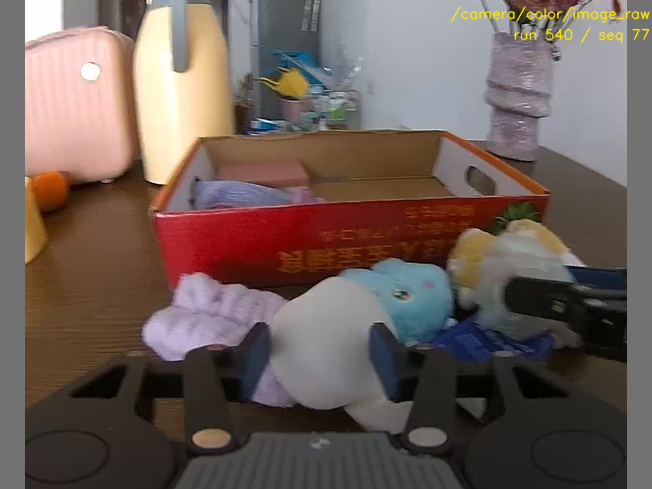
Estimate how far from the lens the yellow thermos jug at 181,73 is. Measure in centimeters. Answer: 40.5
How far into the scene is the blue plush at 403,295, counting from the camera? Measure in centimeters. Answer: 22.0
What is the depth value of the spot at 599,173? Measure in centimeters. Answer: 61.9
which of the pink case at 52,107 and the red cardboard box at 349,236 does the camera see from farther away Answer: pink case
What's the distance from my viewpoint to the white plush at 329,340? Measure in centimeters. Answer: 14.2
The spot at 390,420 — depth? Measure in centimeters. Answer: 14.3
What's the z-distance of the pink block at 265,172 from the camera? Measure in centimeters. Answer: 42.4
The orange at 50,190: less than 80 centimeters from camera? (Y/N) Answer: Y
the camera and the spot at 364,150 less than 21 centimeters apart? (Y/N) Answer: N
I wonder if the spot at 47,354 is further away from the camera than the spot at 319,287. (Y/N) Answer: Y
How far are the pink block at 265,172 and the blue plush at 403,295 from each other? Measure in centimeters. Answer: 26.3
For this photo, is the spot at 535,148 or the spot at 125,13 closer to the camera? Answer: spot at 535,148
